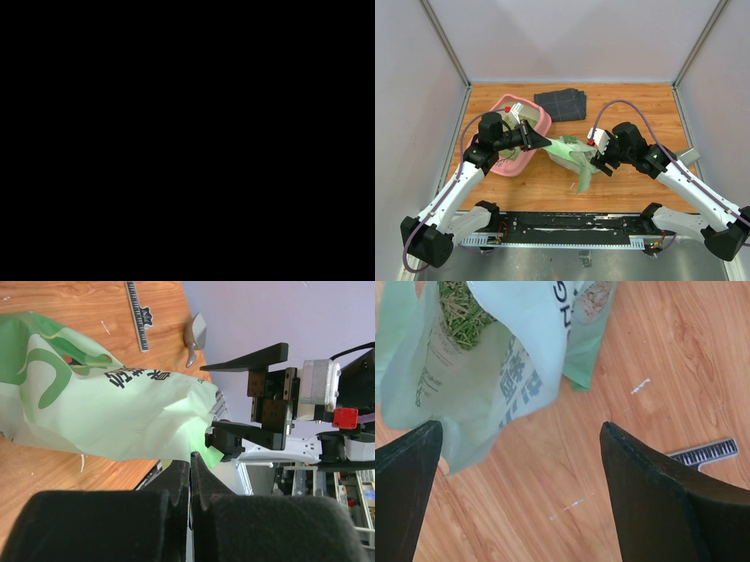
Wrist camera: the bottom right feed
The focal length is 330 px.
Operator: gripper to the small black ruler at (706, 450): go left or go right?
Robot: For the small black ruler at (706, 450), it's right.
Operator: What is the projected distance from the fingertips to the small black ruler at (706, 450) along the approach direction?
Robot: 10.3 centimetres or so.
